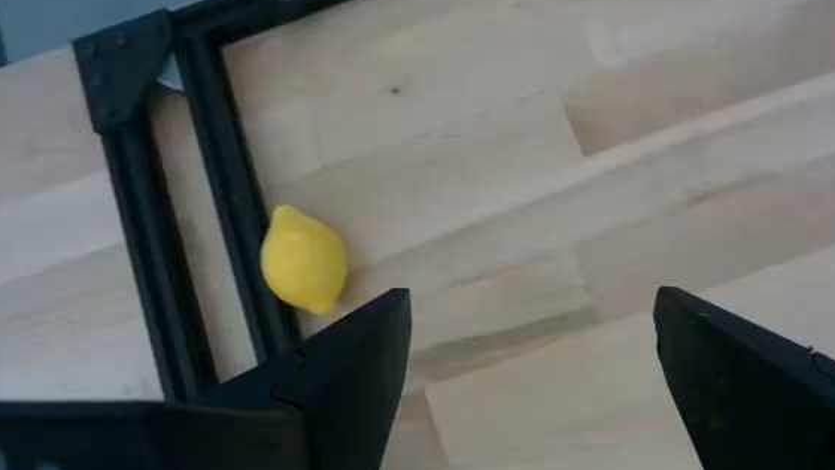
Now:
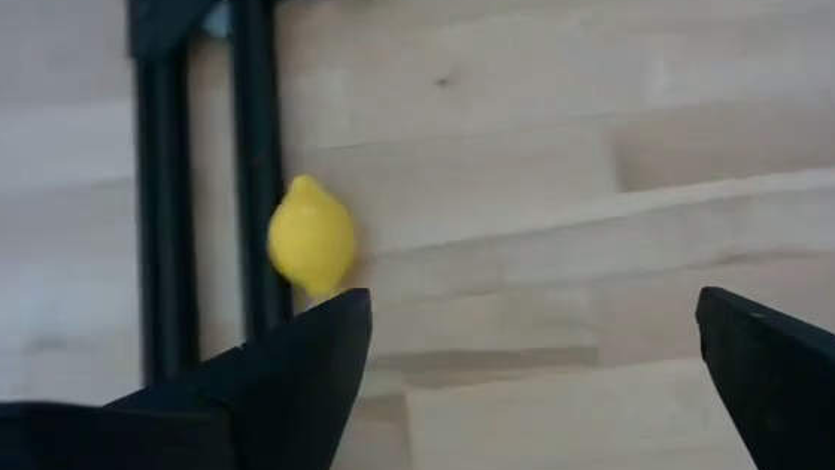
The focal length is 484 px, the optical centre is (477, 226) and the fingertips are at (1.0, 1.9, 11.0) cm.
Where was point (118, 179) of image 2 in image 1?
[111, 247]
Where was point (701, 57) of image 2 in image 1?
[633, 13]
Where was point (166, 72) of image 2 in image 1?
[132, 136]
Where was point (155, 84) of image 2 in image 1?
[125, 149]
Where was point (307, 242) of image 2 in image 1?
[299, 266]
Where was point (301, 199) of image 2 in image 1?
[286, 226]
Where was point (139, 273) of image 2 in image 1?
[147, 328]
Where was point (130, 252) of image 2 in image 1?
[135, 312]
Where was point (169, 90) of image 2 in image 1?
[139, 152]
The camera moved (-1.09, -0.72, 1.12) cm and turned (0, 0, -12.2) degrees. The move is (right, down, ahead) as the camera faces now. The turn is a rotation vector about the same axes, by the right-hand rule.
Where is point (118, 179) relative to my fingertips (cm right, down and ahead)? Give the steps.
Same point in image 1: (111, 247)
Lens distortion: small, but there's too little parallax to triangulate reliably
Depth by eye ~ 25.5 cm
Right of the camera ~ -19.1 cm
Down from the camera ~ -2.5 cm
Offset = (right, down, depth) - fingertips = (-19.1, -2.5, 25.5) - (1.0, 1.9, 11.0) = (-20.1, -4.4, 14.5) cm
Would the fingertips close on that exact spot? no
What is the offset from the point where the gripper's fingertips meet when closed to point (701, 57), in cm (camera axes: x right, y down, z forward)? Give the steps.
Same point in image 1: (633, 13)
Lens distortion: small
With the camera's turn undone = (633, 13) rotated by (0, 0, 12.2) degrees = (674, 51)
Shift in x = 674 - 701 = -27 px
Pixels from centre = 674 - 477 = 197 px
Depth = (focal length * move right - pixels from centre * move ahead) / shift = (484 * (-1.09) - 197 * 1.12) / (-27) = (-527.56 - 220.64) / (-27) = -748.2 / (-27) = 27.7 cm
Right of the camera ~ 13.0 cm
Down from the camera ~ -9.8 cm
Offset = (right, down, depth) - fingertips = (13.0, -9.8, 27.7) - (1.0, 1.9, 11.0) = (12.0, -11.7, 16.7) cm
Would the fingertips close on that exact spot? no
